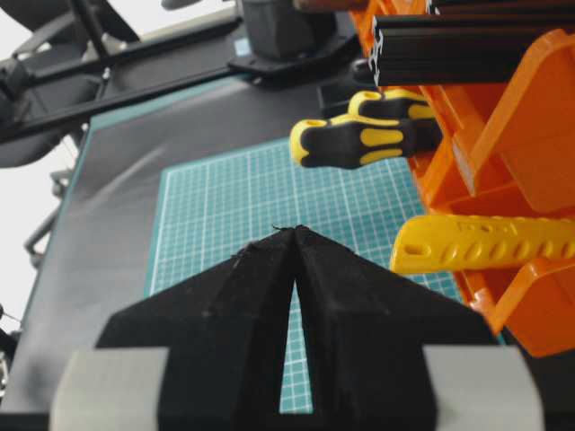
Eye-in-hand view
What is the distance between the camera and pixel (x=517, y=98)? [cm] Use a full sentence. The image puts pixel (x=517, y=98) at a depth of 16.4 cm.
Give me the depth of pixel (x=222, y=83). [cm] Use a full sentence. The camera sees pixel (x=222, y=83) at a depth of 78.9 cm.
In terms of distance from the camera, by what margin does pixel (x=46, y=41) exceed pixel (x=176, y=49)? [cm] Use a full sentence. Depth-wise, pixel (x=46, y=41) exceeds pixel (x=176, y=49) by 39.9 cm.
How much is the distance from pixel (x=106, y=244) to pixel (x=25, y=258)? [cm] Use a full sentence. Measured point to point, pixel (x=106, y=244) and pixel (x=25, y=258) are 136.5 cm apart.
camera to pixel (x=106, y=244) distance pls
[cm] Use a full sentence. Seen from the camera, pixel (x=106, y=244) lies at a depth of 61.4 cm.
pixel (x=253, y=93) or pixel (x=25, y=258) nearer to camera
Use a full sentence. Weighing pixel (x=253, y=93) against pixel (x=25, y=258) for camera distance, the nearer is pixel (x=253, y=93).
